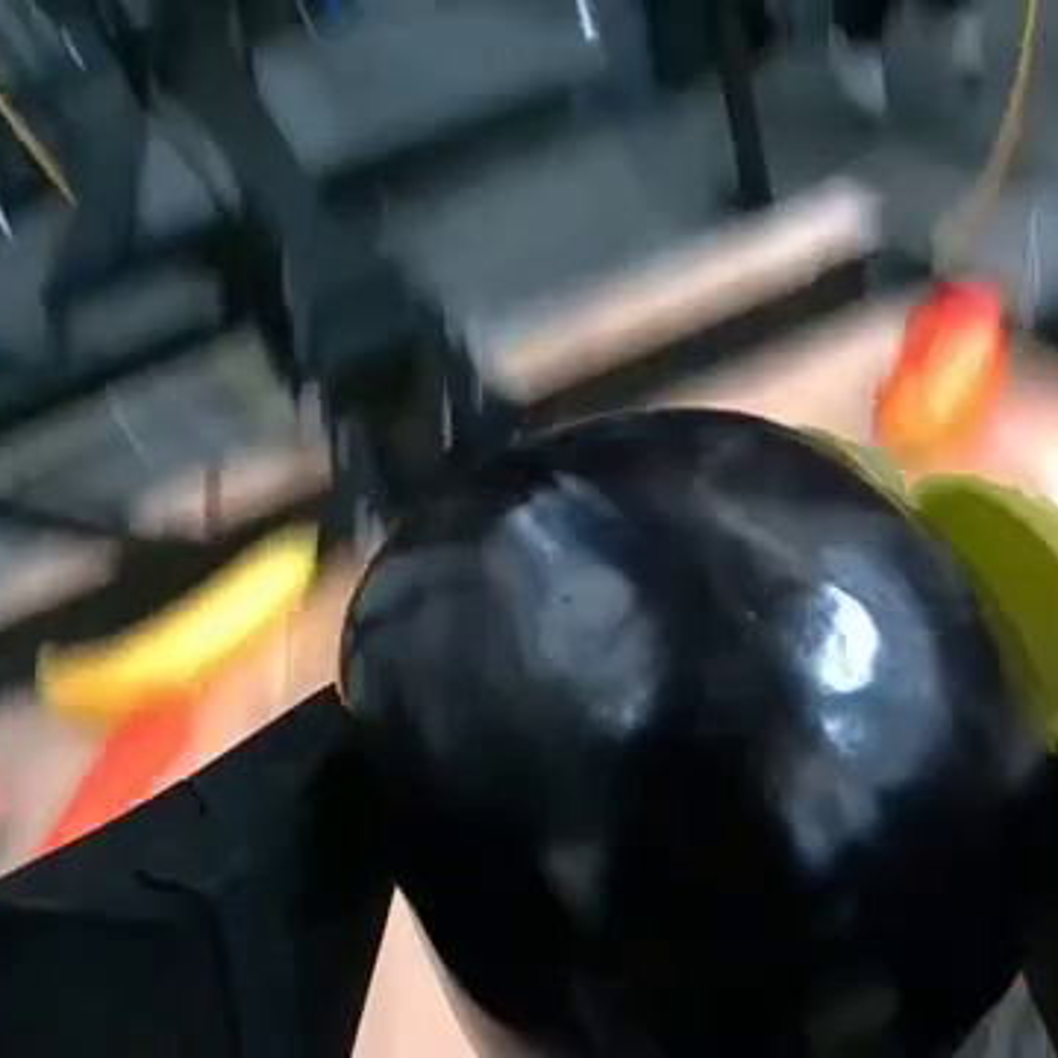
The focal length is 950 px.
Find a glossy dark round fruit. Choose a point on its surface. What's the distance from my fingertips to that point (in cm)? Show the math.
Where the fingertips would meet: pixel (686, 690), depth ≈ 10.9 cm
Glossy dark round fruit: pixel (680, 692), depth ≈ 6.9 cm
Ahead = object depth - fingertip depth = 6.9 - 10.9 = -4.0 cm
Right of the fingertips ≈ -0.4 cm
Down from the fingertips ≈ -0.7 cm
Total distance = √(ahead² + right² + down²) = √((-4.0)² + (-0.4)² + (-0.7)²) = 4.1 cm
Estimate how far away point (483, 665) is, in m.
0.073
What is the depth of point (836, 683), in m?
0.068
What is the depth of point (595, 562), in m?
0.073
